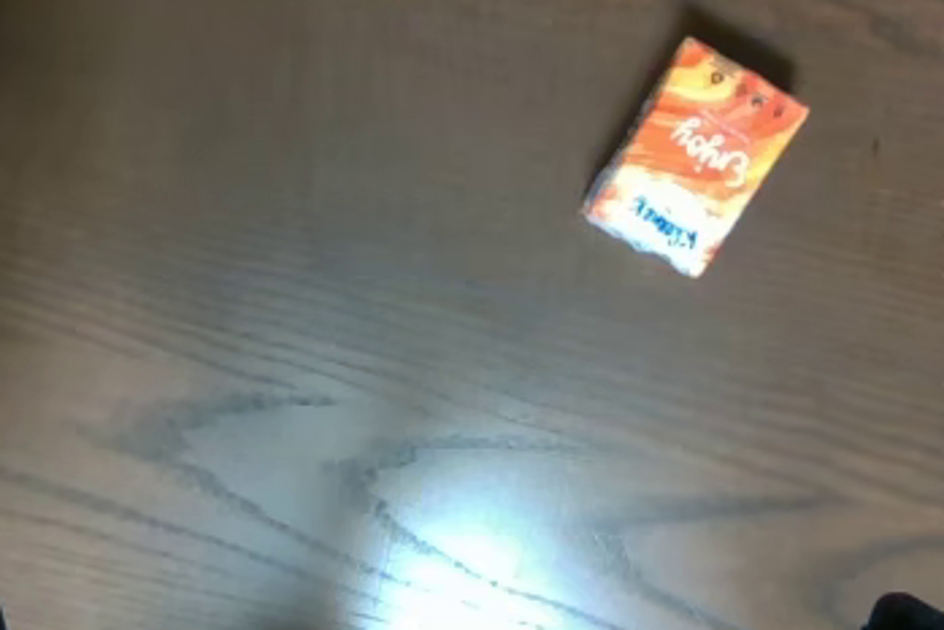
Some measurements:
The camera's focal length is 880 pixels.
1. 3.1 cm wide hole, the orange box pass or not
No
2. How long do you think the orange box is in centimeters?
7.3
3. If I'm looking through this camera, how far away is the orange box in centimeters?
31.4
